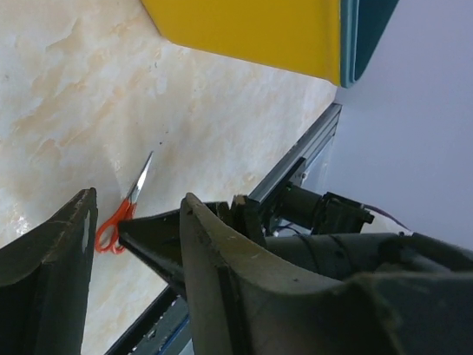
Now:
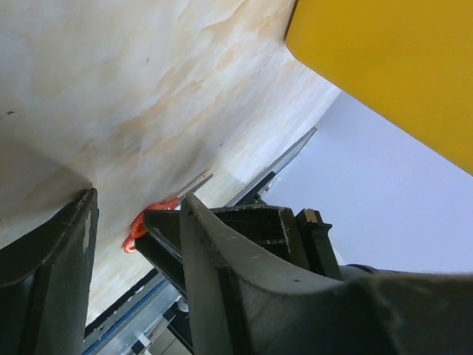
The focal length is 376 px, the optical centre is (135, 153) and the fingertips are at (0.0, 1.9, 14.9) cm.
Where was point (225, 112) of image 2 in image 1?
[140, 102]
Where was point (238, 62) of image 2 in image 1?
[115, 62]
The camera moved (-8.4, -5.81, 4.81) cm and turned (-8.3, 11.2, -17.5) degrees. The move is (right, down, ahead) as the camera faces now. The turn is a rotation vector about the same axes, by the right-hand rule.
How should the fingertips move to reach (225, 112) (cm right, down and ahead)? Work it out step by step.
Same point in image 1: (140, 102)
Lens distortion: small
With the camera's turn undone = (140, 102) rotated by (8.3, -11.2, 17.5) degrees = (90, 37)
Parallax in x = 90 − 225 = -135 px
Pixels from centre = 90 − 135 = -45 px
Depth = (focal length × move right − pixels from centre × move ahead) / parallax = (376 × (-8.4) − (-45) × 4.81) / (-135) = (-3158.4 − (-216.45)) / (-135) = -2941.95 / (-135) = 21.8 cm
Right of the camera = (x − centre x) × depth / focal length = (225 − 135) × 21.8 / 376 = 5.2 cm
Down from the camera = (y − centre y) × depth / focal length = (112 − 153) × 21.8 / 376 = -2.4 cm
From the fingertips = (right, down, depth) − fingertips = (5.2, -2.4, 21.8) − (0.0, 1.9, 14.9) = (5.2, -4.3, 6.9) cm
Would the fingertips close on that exact spot? no
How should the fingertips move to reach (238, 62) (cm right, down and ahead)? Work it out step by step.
Same point in image 1: (115, 62)
Lens distortion: small
With the camera's turn undone = (115, 62) rotated by (8.3, -11.2, 17.5) degrees = (77, -14)
Parallax in x = 77 − 238 = -161 px
Pixels from centre = 77 − 135 = -58 px
Depth = (focal length × move right − pixels from centre × move ahead) / parallax = (376 × (-8.4) − (-58) × 4.81) / (-161) = (-3158.4 − (-278.98)) / (-161) = -2879.42 / (-161) = 17.9 cm
Right of the camera = (x − centre x) × depth / focal length = (238 − 135) × 17.9 / 376 = 4.9 cm
Down from the camera = (y − centre y) × depth / focal length = (62 − 153) × 17.9 / 376 = -4.3 cm
From the fingertips = (right, down, depth) − fingertips = (4.9, -4.3, 17.9) − (0.0, 1.9, 14.9) = (4.9, -6.2, 3.0) cm
Would the fingertips close on that exact spot? no
